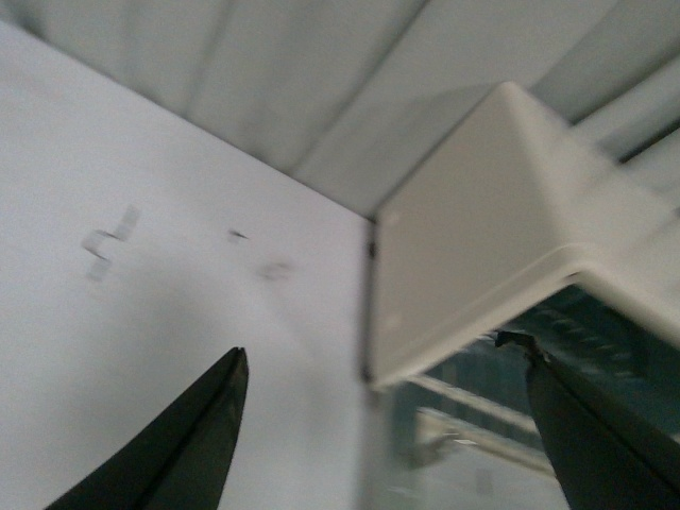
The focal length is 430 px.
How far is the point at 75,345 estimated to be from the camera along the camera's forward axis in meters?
0.25

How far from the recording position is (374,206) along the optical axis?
0.46 m

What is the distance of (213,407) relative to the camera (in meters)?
0.08

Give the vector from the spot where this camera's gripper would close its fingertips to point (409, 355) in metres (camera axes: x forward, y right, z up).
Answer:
(0.201, 0.041, -0.046)

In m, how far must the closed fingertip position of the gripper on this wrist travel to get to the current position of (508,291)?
0.16

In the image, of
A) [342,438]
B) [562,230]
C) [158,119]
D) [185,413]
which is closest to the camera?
[185,413]

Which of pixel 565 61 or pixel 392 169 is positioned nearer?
pixel 565 61

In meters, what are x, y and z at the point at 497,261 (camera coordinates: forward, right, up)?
(0.258, 0.097, 0.000)

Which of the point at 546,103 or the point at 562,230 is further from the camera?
the point at 546,103

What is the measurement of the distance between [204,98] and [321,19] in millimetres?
137

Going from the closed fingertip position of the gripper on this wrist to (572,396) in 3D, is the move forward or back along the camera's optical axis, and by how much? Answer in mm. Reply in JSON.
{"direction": "back", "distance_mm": 20}

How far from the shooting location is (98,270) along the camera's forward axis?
281 mm

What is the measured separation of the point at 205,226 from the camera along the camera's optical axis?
1.148ft

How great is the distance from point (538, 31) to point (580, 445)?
1.031ft

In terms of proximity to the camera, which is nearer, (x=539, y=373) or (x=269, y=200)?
(x=539, y=373)

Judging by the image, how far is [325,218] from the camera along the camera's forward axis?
0.43 metres

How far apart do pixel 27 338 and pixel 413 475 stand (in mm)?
266

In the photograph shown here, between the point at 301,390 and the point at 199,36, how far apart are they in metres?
0.29

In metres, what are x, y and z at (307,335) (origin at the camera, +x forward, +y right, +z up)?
(0.340, -0.026, -0.059)

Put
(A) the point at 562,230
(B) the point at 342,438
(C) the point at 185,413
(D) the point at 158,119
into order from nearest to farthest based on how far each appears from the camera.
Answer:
(C) the point at 185,413 < (A) the point at 562,230 < (B) the point at 342,438 < (D) the point at 158,119

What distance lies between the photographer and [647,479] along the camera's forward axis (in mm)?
65

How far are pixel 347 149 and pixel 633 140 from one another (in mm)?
246

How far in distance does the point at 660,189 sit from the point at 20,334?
0.50 metres

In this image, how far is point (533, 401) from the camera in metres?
0.10

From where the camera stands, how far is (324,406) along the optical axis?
0.31 m

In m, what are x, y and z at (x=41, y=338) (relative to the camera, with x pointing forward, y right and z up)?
(0.241, -0.171, -0.044)

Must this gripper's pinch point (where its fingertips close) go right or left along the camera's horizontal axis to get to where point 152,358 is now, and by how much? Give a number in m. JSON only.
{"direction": "left", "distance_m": 0.128}
